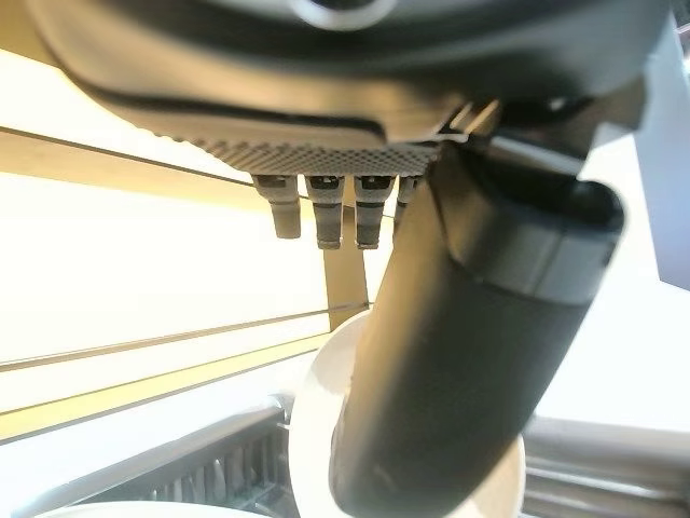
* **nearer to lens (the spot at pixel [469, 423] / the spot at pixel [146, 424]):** The spot at pixel [469, 423].
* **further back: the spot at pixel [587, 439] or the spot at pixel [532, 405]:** The spot at pixel [587, 439].
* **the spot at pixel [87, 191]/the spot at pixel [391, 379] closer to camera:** The spot at pixel [391, 379].
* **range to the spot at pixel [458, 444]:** 7 cm.
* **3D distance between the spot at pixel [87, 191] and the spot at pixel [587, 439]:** 57 cm.
